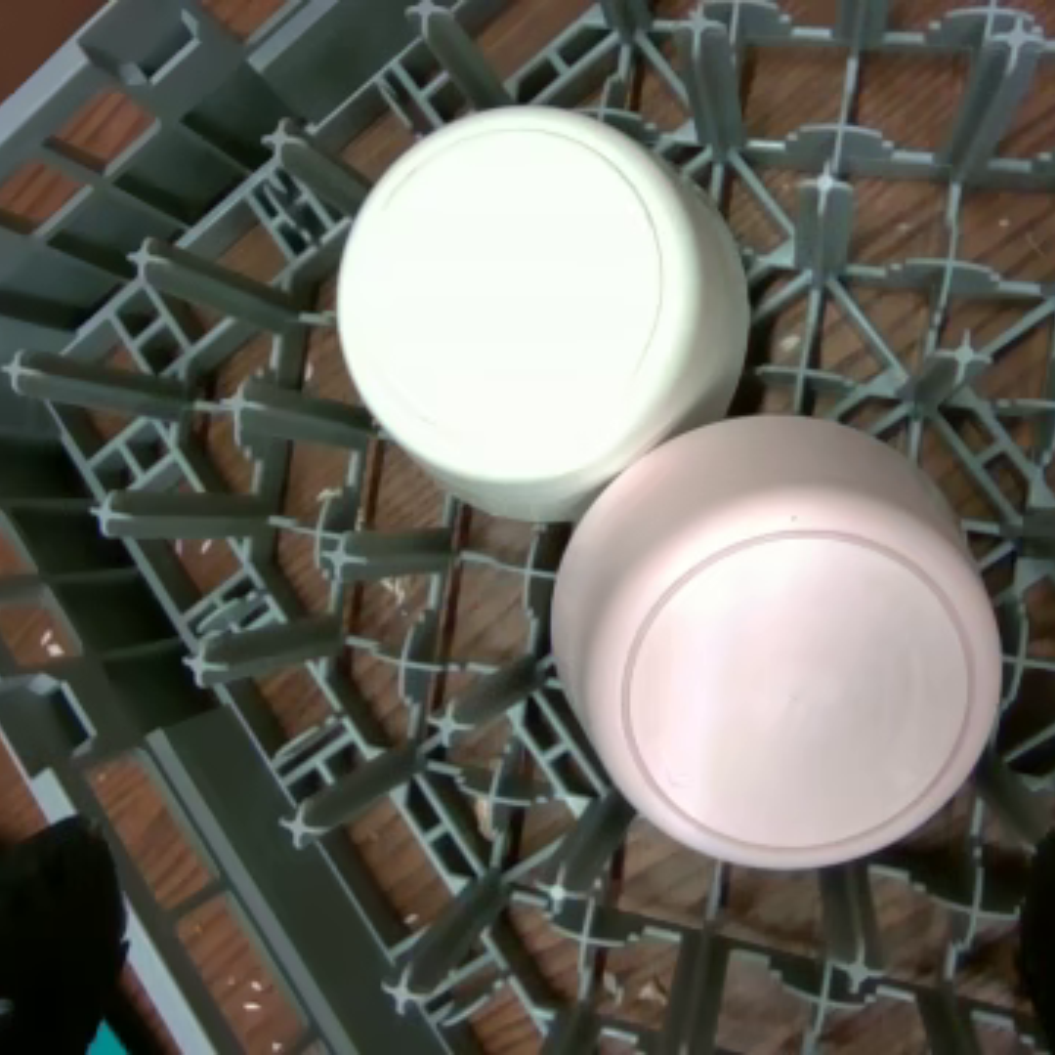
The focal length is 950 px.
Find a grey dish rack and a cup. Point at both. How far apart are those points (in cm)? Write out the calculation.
Grey dish rack: at (80, 385), depth ≈ 29.5 cm
Cup: at (775, 640), depth ≈ 21.7 cm
Offset across the image ≈ 21.1 cm
Depth offset = 29.5 - 21.7 = 7.8 cm
Total distance = √(offset across the image² + depth offset²) = √(21.1² + 7.8²) = 22.5 cm
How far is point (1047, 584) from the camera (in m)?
0.292
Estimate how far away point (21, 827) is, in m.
0.387
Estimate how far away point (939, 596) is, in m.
0.215
